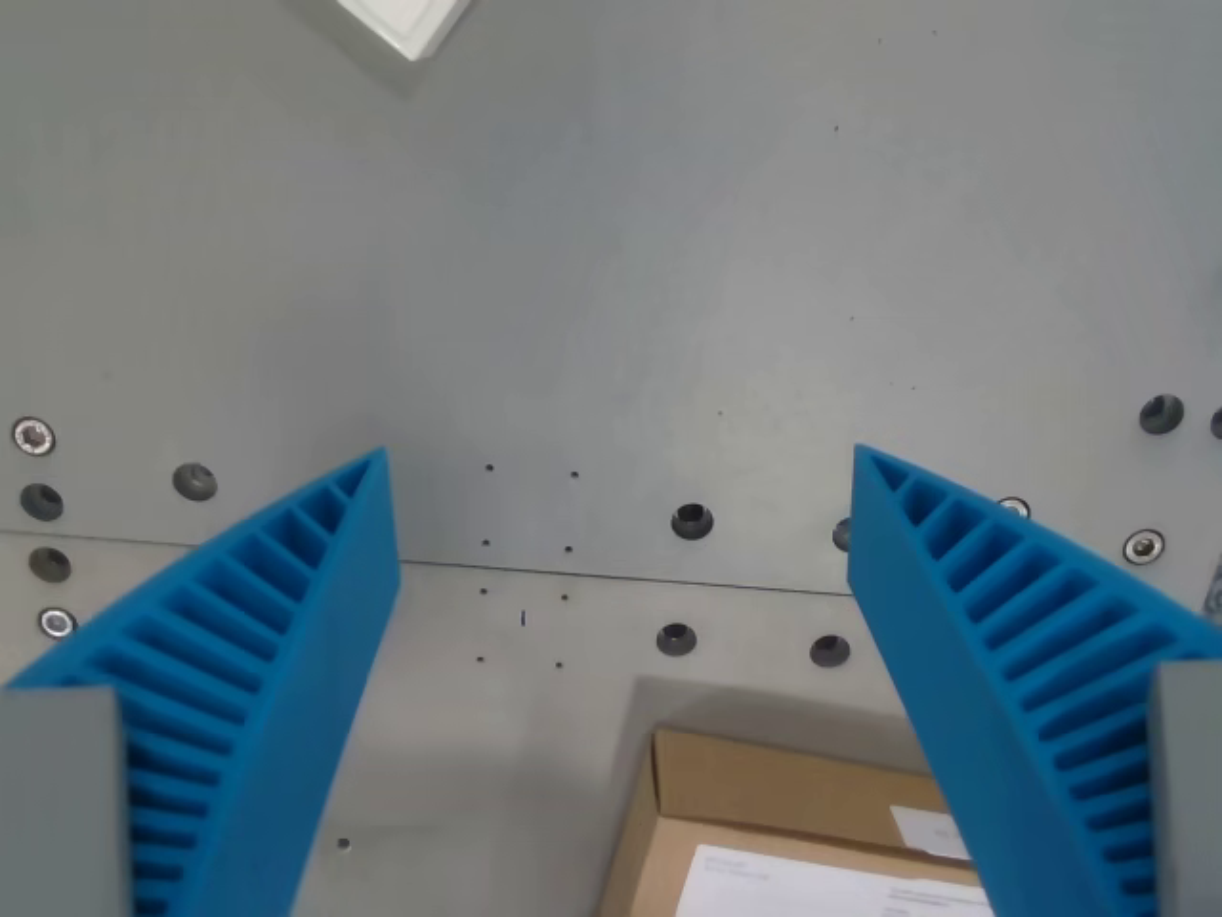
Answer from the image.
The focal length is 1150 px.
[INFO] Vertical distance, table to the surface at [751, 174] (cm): 0
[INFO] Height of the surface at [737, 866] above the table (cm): 6
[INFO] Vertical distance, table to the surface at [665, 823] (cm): 7
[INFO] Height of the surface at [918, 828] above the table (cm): 4
